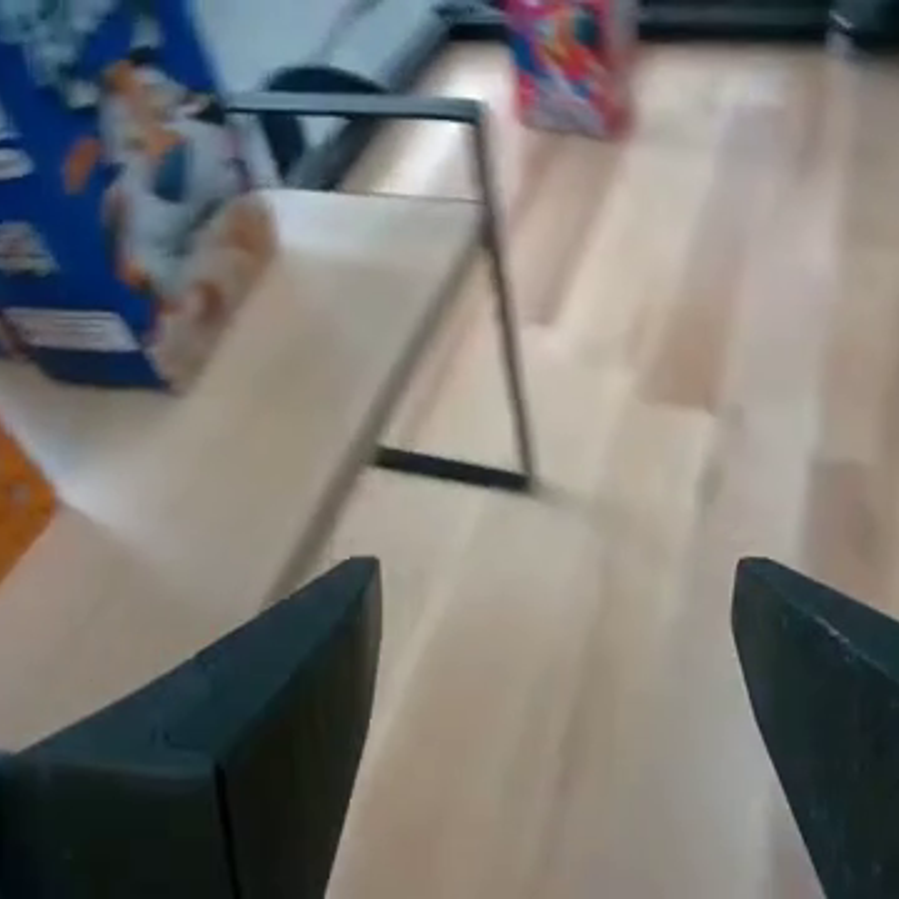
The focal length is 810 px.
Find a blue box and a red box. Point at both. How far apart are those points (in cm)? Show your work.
Blue box: pixel (31, 108), depth ≈ 16.0 cm
Red box: pixel (565, 103), depth ≈ 54.8 cm
Offset across the image ≈ 22.1 cm
Depth offset = 54.8 - 16.0 = 38.8 cm
Straight-line distance = sqrt(offset across the image^2 + depth offset^2) = sqrt(22.1^2 + 38.8^2) = 44.7 cm
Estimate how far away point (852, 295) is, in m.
0.421
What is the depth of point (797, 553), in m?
0.328
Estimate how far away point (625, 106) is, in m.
0.551
